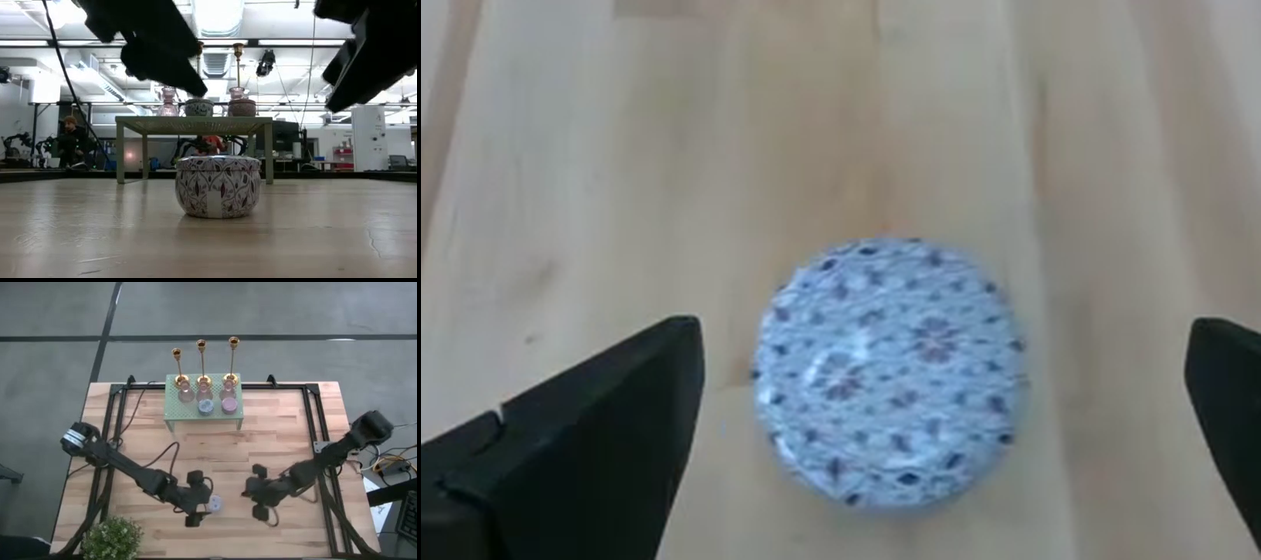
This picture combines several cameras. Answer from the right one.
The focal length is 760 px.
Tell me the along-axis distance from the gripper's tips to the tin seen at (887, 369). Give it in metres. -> 0.047 metres forward.
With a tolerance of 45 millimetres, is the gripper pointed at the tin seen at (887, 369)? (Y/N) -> Y
